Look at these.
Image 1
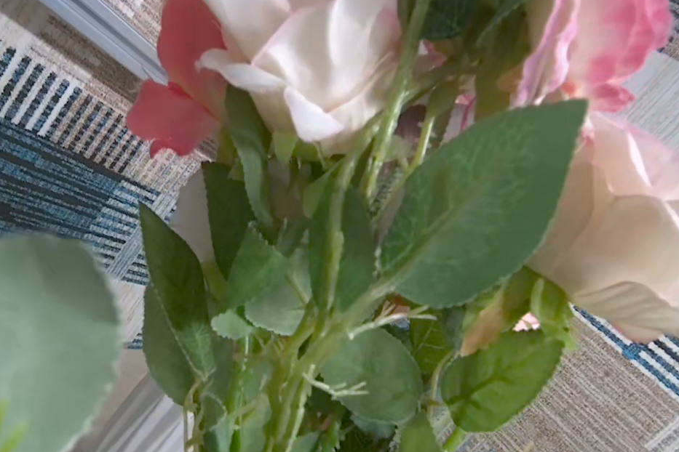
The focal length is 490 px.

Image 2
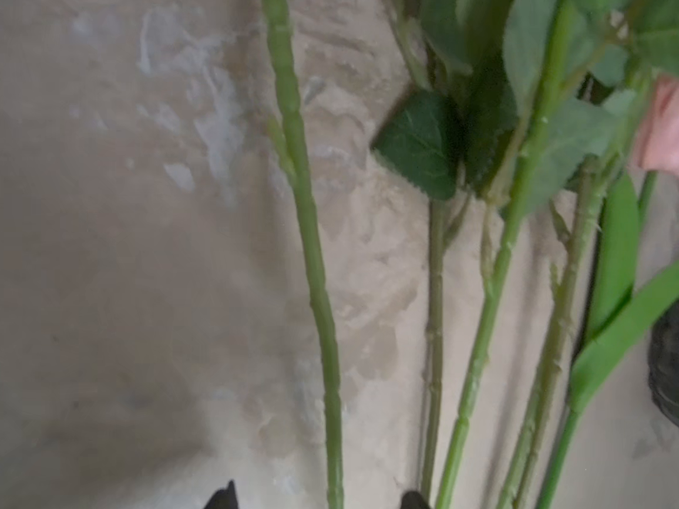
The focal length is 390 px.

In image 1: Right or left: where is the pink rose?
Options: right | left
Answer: right
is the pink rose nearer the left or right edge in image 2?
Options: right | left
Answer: right
